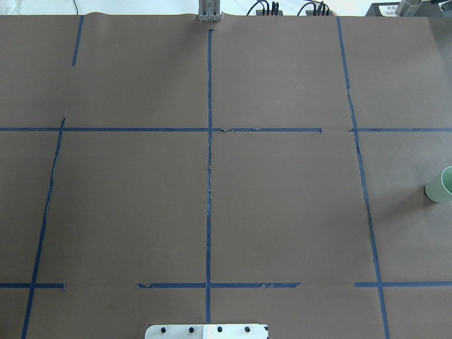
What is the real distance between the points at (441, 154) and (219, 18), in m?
0.744
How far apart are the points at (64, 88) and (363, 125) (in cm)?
84.5
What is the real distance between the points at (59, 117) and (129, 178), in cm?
26.9
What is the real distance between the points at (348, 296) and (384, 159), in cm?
36.6
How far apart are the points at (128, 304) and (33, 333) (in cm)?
20.8
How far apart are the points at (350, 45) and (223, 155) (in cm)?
53.2
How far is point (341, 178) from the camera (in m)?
0.853
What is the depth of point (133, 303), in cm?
74.1
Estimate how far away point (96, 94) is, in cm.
93.4
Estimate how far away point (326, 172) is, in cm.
85.7
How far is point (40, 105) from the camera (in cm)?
92.6
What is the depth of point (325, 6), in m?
1.144
